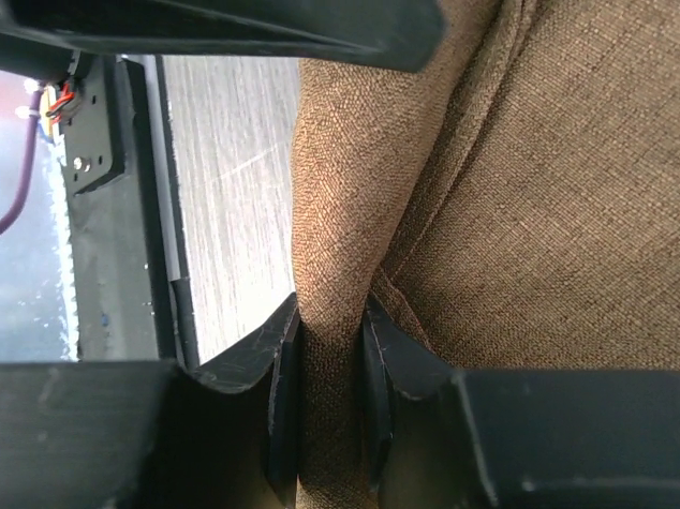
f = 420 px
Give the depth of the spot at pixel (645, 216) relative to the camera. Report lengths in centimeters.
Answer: ~10 centimeters
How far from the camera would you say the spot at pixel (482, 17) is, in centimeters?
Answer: ~11 centimeters
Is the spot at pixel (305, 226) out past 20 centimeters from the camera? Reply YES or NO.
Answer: NO
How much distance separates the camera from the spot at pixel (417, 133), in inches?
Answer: ~4 inches
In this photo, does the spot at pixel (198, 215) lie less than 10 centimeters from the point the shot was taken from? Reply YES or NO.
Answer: NO
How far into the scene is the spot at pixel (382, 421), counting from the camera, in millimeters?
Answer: ~78 millimeters
